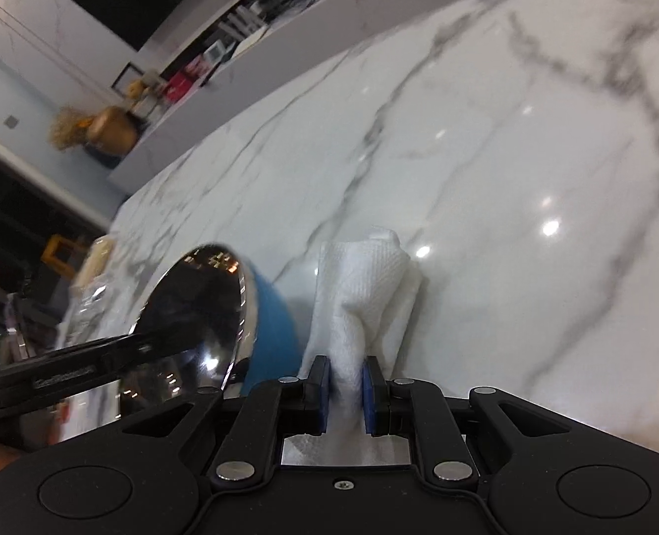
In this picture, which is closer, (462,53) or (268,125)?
(462,53)

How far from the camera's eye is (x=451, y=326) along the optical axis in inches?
6.47

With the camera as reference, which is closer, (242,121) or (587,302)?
(587,302)

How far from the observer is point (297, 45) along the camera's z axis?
1.242 meters

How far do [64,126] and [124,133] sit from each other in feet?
1.634

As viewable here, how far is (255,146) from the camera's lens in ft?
1.352

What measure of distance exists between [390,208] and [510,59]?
0.156 m

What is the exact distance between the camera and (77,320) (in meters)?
0.542

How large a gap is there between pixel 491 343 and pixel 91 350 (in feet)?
0.616

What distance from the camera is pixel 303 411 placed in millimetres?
92

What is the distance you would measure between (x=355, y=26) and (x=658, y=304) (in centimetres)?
136.1

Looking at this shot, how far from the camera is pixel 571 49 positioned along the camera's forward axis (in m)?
0.191

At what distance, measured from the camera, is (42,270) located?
8.152 ft

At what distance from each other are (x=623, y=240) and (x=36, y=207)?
128.06 inches

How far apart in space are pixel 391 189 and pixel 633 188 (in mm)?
149

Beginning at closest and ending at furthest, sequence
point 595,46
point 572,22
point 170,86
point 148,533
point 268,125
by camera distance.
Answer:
point 148,533 < point 595,46 < point 572,22 < point 268,125 < point 170,86

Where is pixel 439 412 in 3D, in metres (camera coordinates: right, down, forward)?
(0.024, 0.032, 0.076)

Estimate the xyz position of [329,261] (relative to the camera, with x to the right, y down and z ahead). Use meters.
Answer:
(0.000, -0.002, 0.151)

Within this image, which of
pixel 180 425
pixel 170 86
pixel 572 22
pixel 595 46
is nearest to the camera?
pixel 180 425

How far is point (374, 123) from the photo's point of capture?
28.4cm

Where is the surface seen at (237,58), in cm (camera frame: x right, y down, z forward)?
(-38.7, -86.6, 132.9)

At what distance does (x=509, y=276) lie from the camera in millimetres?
157

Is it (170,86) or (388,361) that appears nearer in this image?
(388,361)
